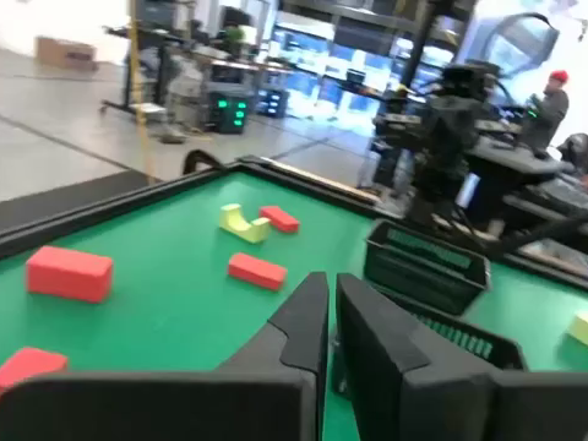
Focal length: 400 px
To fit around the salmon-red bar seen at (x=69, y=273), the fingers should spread 4.1 centimeters.
